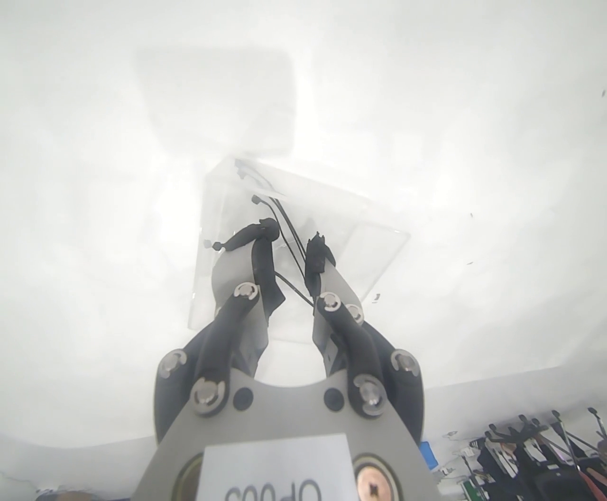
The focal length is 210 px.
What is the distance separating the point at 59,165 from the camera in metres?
0.11

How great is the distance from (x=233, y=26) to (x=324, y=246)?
0.11 meters

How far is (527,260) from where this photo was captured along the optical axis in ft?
0.57

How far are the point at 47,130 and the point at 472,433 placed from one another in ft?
14.33

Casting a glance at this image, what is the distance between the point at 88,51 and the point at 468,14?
16.6 cm

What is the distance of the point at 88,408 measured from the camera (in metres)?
0.25

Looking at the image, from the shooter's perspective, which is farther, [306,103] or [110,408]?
[110,408]

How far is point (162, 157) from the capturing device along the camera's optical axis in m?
0.11

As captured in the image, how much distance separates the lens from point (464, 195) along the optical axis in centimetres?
13.9

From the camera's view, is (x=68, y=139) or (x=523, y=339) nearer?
(x=68, y=139)

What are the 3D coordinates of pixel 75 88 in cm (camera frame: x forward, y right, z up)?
(9.6, -9.9, 7.3)

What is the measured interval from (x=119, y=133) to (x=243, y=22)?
0.256 feet

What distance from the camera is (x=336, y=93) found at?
10.4 centimetres

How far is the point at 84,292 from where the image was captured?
0.519 feet

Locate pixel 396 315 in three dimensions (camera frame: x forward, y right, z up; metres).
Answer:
(0.201, 0.099, -0.063)

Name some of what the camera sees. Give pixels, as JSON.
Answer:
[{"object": "clear box", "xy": [360, 224]}]

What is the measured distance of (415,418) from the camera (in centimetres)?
6.2

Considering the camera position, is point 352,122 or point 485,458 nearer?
point 352,122
